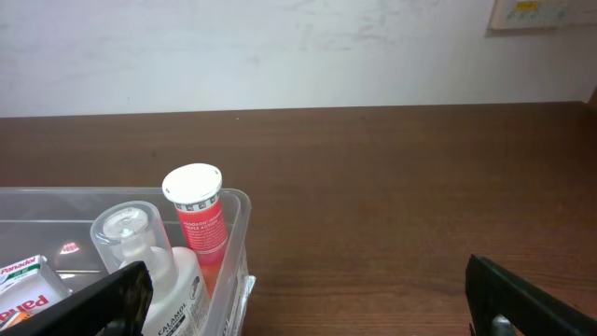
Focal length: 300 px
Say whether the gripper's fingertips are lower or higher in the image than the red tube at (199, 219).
lower
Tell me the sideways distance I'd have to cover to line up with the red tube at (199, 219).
5.7 centimeters left
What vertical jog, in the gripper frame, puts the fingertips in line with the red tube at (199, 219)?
3.1 centimeters down
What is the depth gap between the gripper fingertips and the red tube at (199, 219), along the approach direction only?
7.7 centimeters
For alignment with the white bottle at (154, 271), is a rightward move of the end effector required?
no
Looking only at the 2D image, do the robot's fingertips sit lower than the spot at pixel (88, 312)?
no
